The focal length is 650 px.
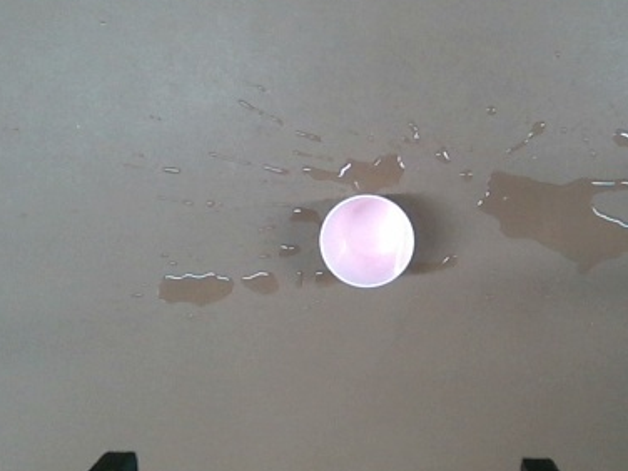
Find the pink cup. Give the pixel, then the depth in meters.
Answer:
[368, 244], 0.548 meters

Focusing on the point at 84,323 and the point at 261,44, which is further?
the point at 84,323

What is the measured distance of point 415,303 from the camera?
617mm

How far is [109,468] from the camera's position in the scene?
14.2cm

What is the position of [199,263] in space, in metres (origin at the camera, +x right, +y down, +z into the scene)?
(-0.109, 0.027, 0.639)

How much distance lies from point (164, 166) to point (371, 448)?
34.6 cm

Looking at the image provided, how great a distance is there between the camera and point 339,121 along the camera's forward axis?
0.595 meters

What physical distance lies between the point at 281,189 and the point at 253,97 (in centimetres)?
8.7

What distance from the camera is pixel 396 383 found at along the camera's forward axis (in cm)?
63.5

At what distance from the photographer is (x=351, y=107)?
1.939 feet

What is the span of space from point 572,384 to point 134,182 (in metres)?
0.466

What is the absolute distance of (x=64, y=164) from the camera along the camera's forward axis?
0.637 m

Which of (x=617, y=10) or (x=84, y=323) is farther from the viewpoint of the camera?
(x=84, y=323)

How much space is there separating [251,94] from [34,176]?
226 millimetres

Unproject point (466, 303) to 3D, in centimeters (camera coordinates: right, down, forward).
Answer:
(14.7, 6.5, 61.0)

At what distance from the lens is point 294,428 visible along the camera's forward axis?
659mm

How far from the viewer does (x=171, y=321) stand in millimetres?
654

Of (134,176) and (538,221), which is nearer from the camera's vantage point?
(538,221)
